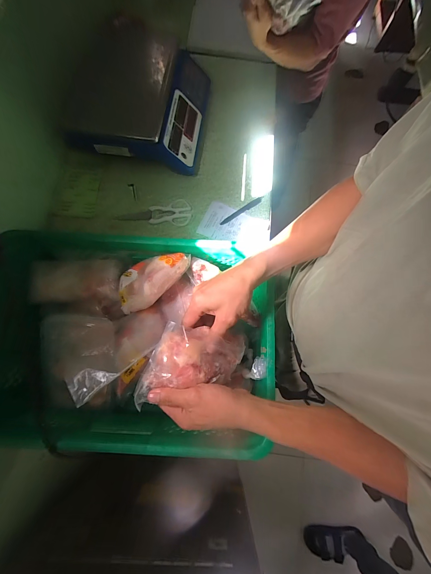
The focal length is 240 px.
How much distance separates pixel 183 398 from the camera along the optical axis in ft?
1.07

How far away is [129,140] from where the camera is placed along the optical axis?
57.7cm

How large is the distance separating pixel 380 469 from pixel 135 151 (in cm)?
74.6

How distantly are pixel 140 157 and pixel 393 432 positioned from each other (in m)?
0.71

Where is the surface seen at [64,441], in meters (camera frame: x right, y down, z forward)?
(-0.234, 0.239, 0.376)

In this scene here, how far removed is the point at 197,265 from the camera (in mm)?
476

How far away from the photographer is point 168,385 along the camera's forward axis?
0.34 m

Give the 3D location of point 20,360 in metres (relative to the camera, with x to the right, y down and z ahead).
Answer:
(-0.396, 0.150, 0.493)

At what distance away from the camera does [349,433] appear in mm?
295

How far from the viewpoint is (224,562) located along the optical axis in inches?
20.95

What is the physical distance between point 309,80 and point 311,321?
0.86 meters

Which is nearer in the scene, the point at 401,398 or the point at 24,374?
the point at 401,398

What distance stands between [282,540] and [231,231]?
1.50 metres

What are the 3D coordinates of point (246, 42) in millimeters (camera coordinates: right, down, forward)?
(92, -735, 731)

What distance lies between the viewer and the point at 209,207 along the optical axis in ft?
2.14

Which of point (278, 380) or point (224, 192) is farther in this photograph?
point (224, 192)

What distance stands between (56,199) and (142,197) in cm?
22.5

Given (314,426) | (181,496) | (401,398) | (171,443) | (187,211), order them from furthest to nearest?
(181,496)
(187,211)
(171,443)
(314,426)
(401,398)

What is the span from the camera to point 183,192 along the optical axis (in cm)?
66.1

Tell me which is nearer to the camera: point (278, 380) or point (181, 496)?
point (278, 380)

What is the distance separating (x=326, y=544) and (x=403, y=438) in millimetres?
1343

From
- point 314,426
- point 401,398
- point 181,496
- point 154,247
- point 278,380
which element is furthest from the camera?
point 181,496

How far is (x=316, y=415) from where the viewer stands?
0.32 metres
